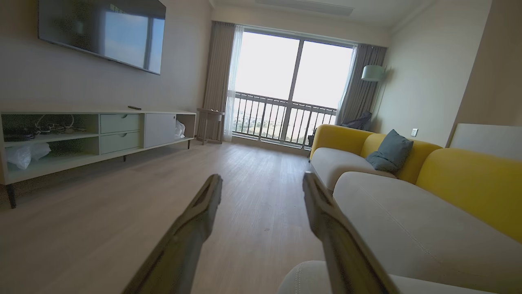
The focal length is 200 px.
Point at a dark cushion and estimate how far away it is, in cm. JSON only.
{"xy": [386, 159], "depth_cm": 162.3}
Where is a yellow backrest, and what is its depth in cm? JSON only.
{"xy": [474, 179], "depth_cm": 102.6}
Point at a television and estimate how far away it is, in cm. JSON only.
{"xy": [113, 29], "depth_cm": 152.8}
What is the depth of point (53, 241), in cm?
79.5
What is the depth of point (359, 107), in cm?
318.6
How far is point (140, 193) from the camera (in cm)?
130.1
